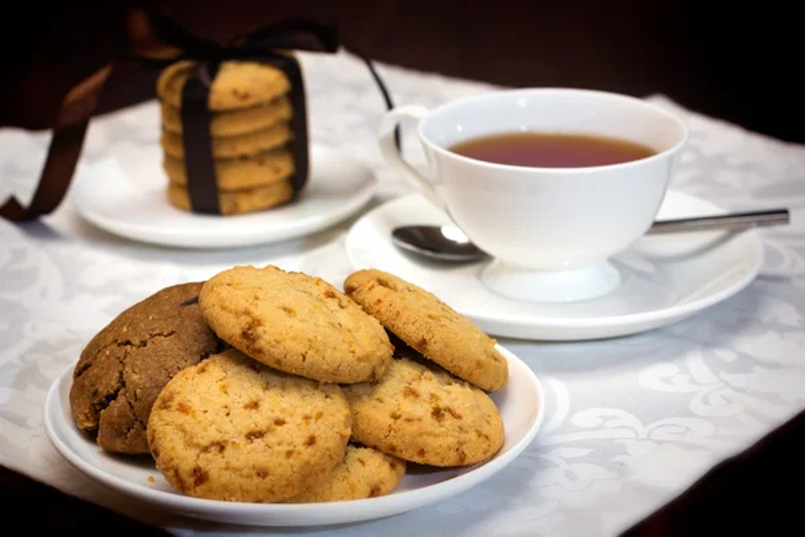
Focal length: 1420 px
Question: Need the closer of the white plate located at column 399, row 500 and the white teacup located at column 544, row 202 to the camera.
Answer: the white plate

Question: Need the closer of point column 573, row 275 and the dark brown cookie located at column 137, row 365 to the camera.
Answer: the dark brown cookie located at column 137, row 365

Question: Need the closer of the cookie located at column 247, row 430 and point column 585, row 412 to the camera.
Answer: the cookie located at column 247, row 430

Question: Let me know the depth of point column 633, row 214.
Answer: 52.4 centimeters

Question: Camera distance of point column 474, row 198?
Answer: 52.9 centimeters

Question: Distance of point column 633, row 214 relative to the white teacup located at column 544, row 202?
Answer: 3.5 centimeters

